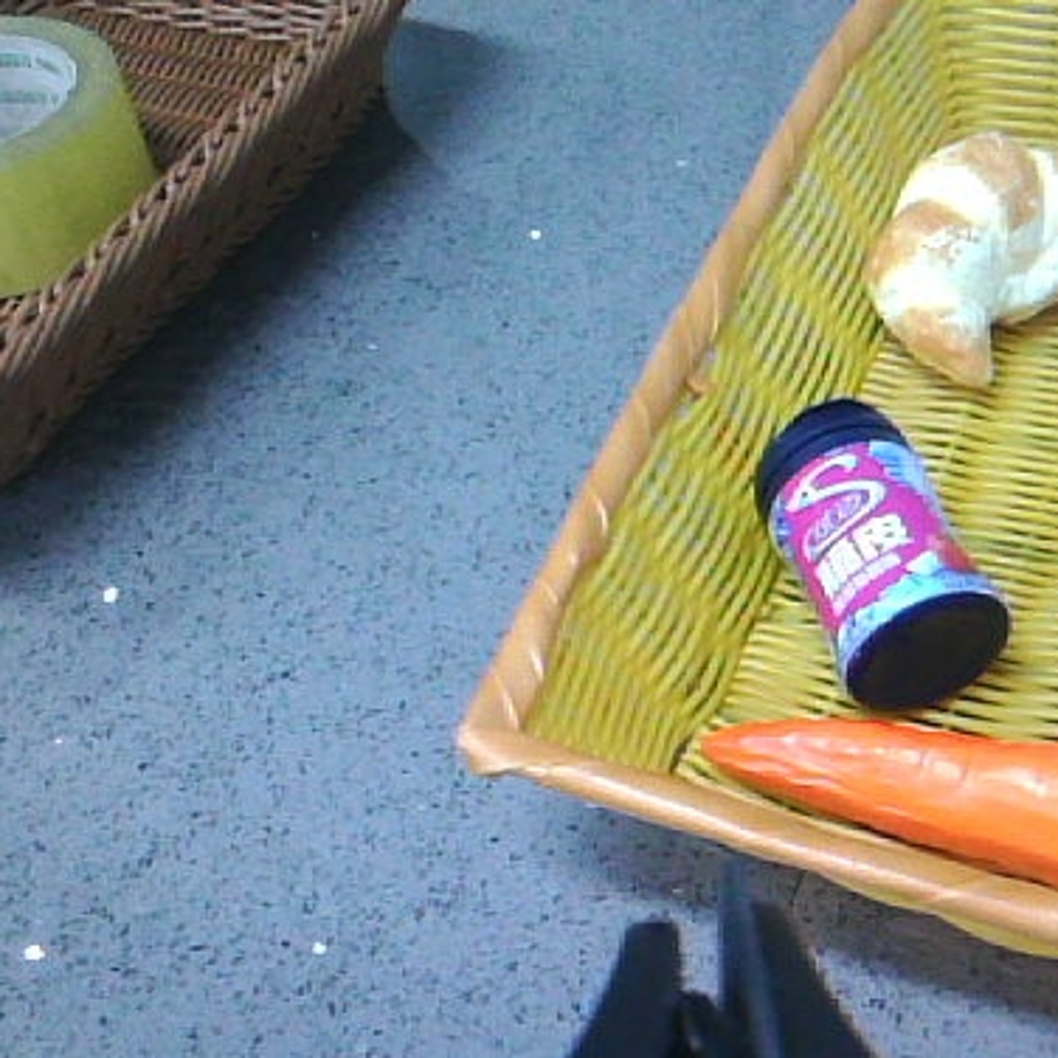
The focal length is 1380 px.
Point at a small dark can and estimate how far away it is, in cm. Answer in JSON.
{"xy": [915, 620], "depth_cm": 34.9}
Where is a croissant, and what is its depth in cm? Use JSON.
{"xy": [1005, 226], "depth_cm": 44.7}
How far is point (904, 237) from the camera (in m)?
0.449
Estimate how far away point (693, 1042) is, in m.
0.093
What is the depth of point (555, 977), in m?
0.347
